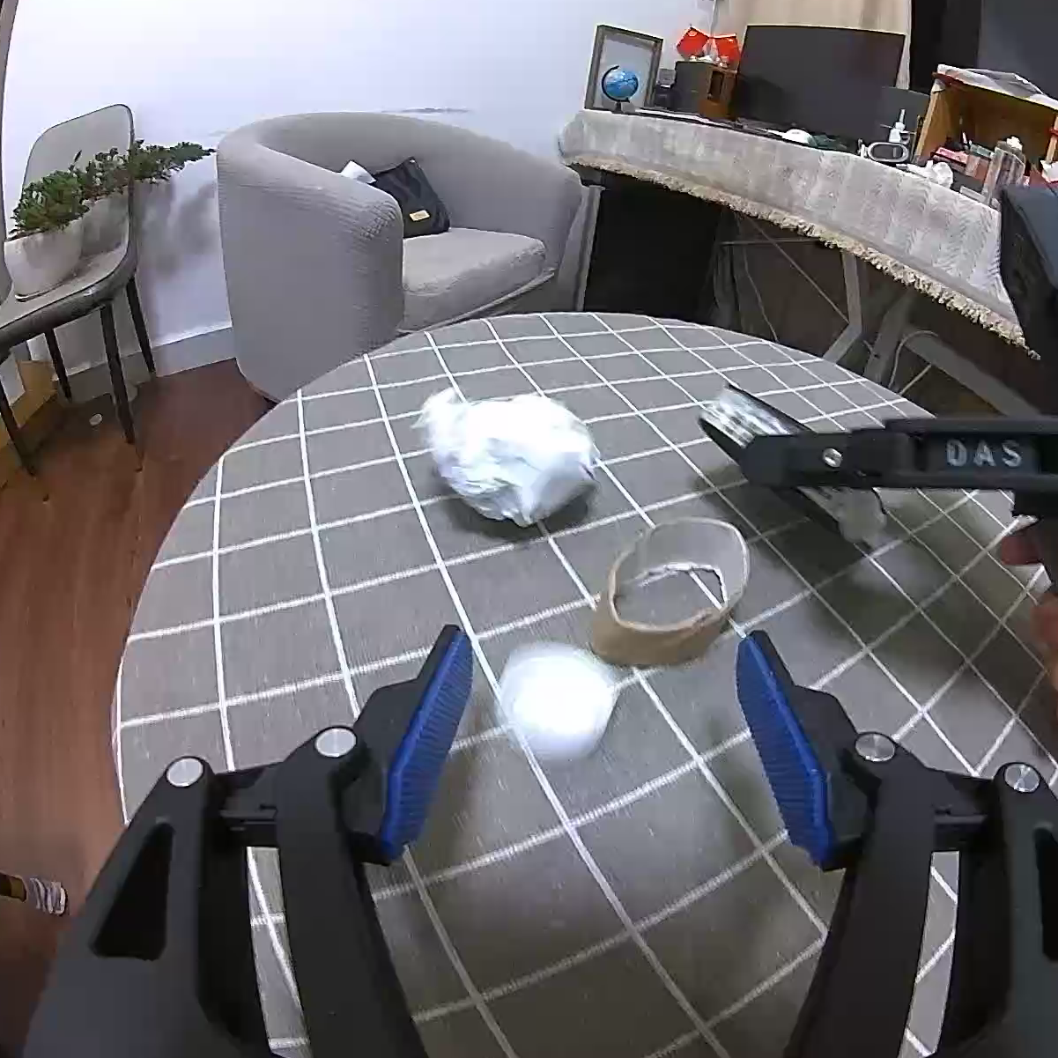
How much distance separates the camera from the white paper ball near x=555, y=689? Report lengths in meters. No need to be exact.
Close to 0.15 m.

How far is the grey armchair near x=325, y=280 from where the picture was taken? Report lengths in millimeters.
Close to 700 mm.

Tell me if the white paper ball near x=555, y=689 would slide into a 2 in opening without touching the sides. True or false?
true

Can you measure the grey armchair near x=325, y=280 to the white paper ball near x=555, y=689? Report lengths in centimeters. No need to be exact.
Around 79 cm.

